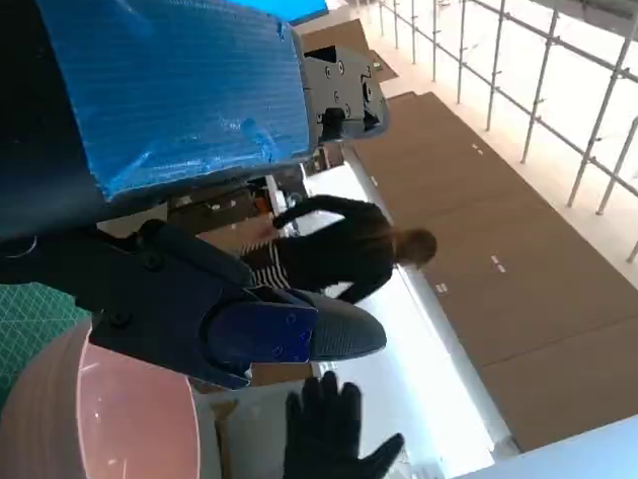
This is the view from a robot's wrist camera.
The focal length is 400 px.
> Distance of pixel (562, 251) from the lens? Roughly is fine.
Approximately 218 centimetres
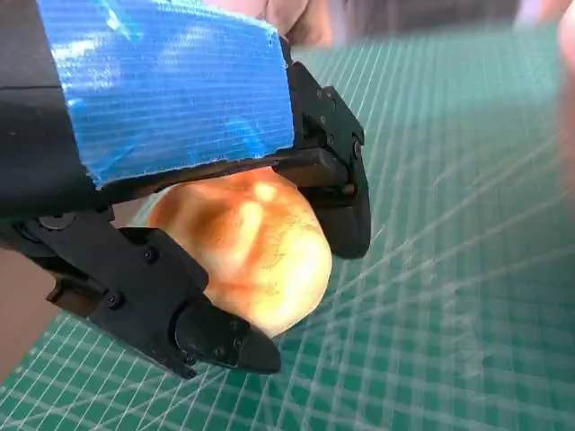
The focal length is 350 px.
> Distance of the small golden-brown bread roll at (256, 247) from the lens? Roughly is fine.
Approximately 12 centimetres
